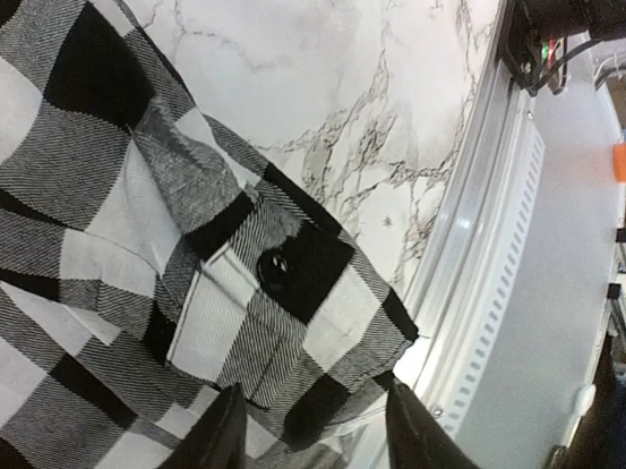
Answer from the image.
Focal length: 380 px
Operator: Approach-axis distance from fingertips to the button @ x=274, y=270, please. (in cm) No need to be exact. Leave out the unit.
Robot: 6
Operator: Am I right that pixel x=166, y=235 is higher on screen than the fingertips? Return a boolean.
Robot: True
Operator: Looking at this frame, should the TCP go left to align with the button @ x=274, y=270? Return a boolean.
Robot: True
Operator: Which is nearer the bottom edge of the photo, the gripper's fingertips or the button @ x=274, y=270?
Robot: The gripper's fingertips
